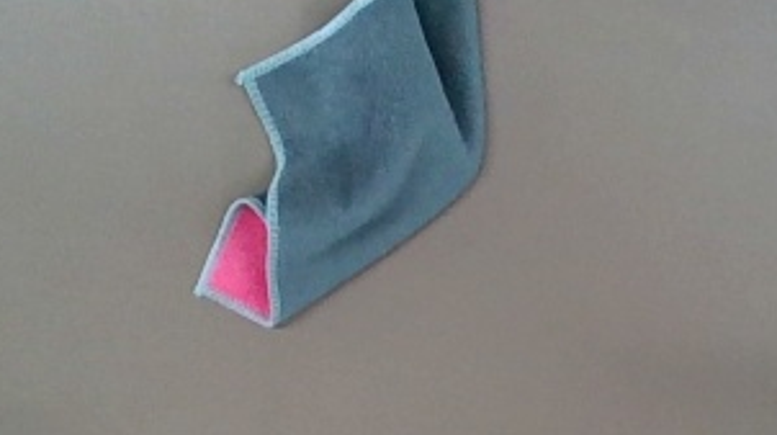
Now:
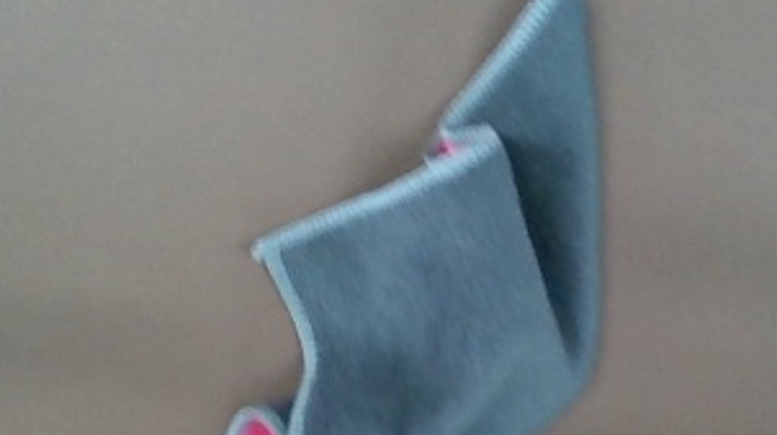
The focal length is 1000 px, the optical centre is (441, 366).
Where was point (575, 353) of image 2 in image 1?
[469, 142]
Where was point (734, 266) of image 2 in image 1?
[576, 73]
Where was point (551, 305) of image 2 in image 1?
[450, 104]
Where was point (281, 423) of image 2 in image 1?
[262, 205]
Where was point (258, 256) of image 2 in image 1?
[240, 83]
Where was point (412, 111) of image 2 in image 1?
out of view
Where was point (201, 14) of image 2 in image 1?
out of view
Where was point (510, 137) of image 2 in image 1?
out of view
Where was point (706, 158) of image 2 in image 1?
out of view
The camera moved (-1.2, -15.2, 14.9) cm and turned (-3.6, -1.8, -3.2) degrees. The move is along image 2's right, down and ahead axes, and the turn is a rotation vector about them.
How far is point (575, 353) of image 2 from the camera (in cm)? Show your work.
Match in image 1: (469, 142)
Lens distortion: small
With the camera's turn undone = (469, 142) rotated by (3.6, 1.8, 3.2) degrees = (516, 77)
Shift in y = 77 - 353 = -276 px
Pixels from centre = 77 - 366 = -289 px
Depth = (focal length * move down - pixels from centre * move ahead) / shift = (1000 * (-15.2) - (-289) * 14.9) / (-276) = (-15200 - (-4306.1)) / (-276) = -10893.9 / (-276) = 39.5 cm
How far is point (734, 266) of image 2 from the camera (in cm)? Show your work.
Match in image 1: (576, 73)
Lens distortion: small
With the camera's turn undone = (576, 73) rotated by (3.6, 1.8, 3.2) degrees = (630, 11)
Shift in y = 11 - 266 = -255 px
Pixels from centre = 11 - 366 = -355 px
Depth = (focal length * move down - pixels from centre * move ahead) / shift = (1000 * (-15.2) - (-355) * 14.9) / (-255) = (-15200 - (-5289.5)) / (-255) = -9910.5 / (-255) = 38.9 cm
